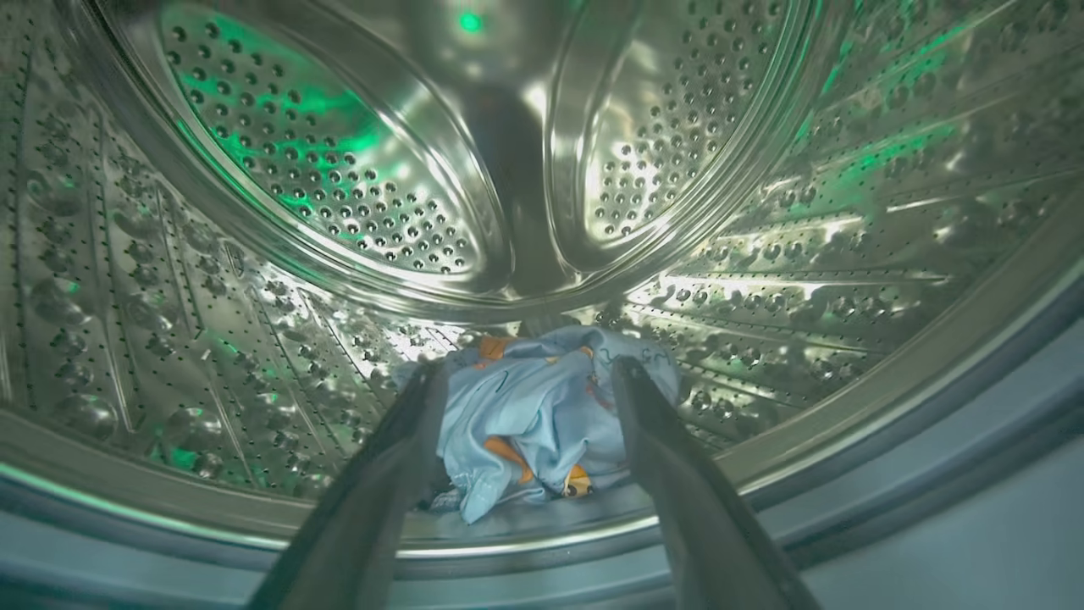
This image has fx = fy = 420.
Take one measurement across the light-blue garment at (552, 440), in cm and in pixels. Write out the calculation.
Physical size ≈ 9.0 cm
Opposite edges: (526, 338), (567, 497)
Size in the image = √((567 - 526)² + (497 - 338)²) = 164 px
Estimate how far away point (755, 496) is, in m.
0.156
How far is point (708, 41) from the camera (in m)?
0.298
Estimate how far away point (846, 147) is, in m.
0.270
